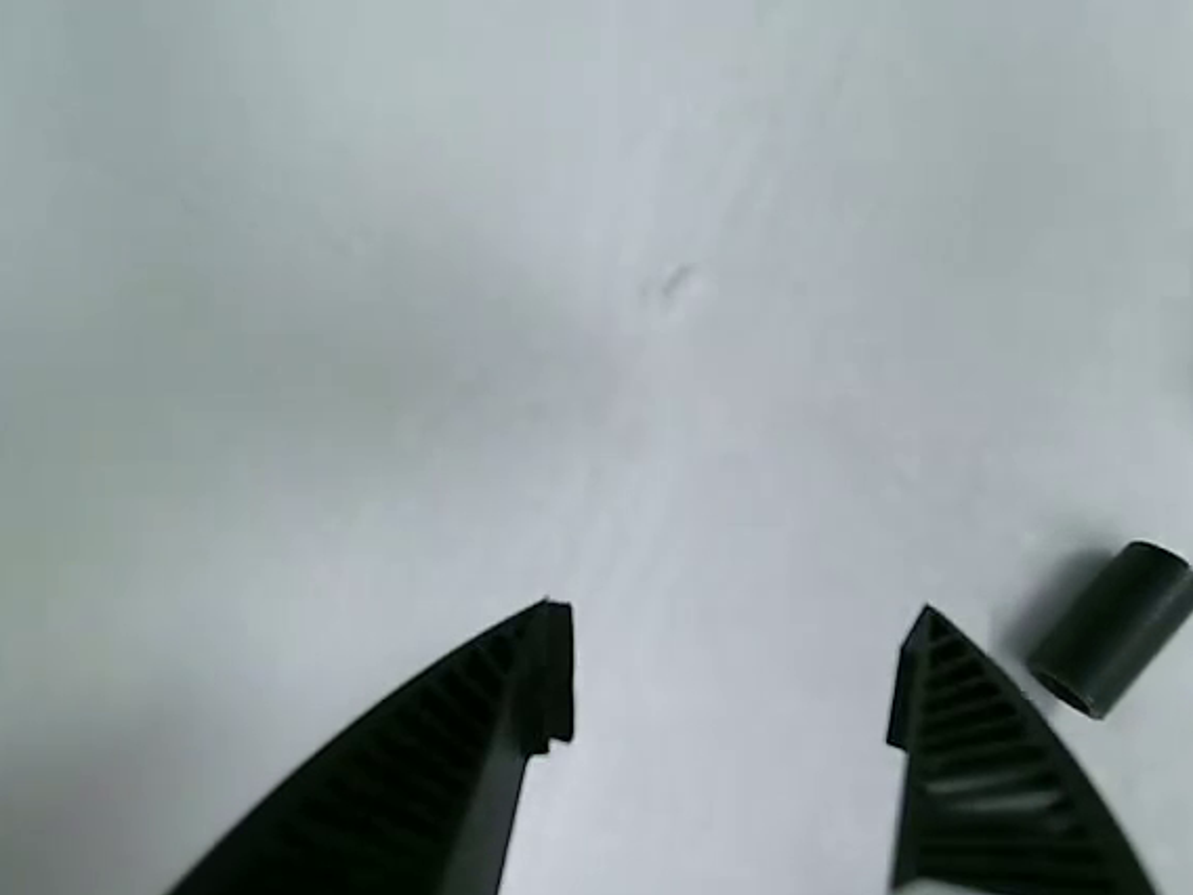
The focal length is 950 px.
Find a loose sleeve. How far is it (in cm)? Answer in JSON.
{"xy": [1120, 631], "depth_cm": 18.1}
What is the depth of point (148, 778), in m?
0.191
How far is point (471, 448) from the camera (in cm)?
19.4
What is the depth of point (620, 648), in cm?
19.3
